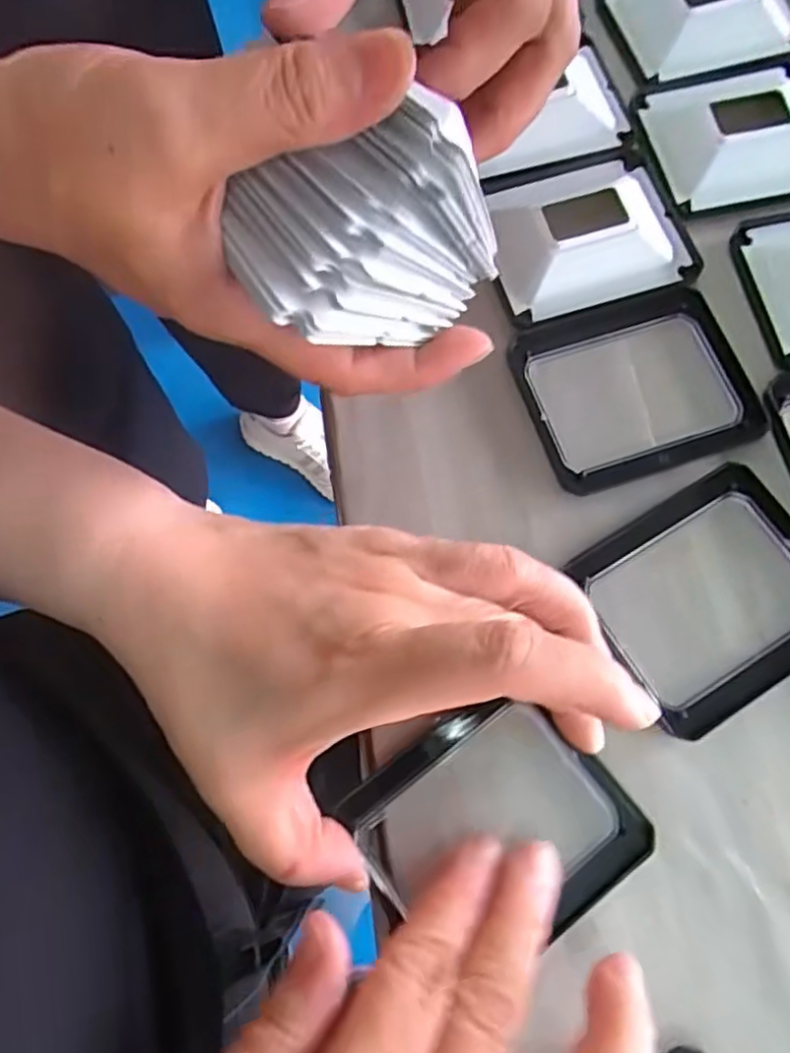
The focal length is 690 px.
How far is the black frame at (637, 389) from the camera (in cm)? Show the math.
Opposite edges: (531, 421), (734, 354)
Physical size ≈ 8.1 cm
Apparent size = √((734 - 531)² + (421 - 354)²) = 214 px
Depth = focal length · physical size / apparent size = 690 · 8.1 / 214 = 26.1 cm
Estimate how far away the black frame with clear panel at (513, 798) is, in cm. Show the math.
Opposite edges: (336, 819), (649, 821)
Physical size ≈ 9.8 cm
Apparent size = √((649 - 336)² + (821 - 819)²) = 313 px
Depth = focal length · physical size / apparent size = 690 · 9.8 / 313 = 21.6 cm
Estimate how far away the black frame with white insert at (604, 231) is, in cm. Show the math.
Opposite edges: (500, 284), (683, 231)
Physical size ≈ 7.7 cm
Apparent size = √((683 - 500)² + (284 - 231)²) = 191 px
Depth = focal length · physical size / apparent size = 690 · 7.7 / 191 = 27.8 cm
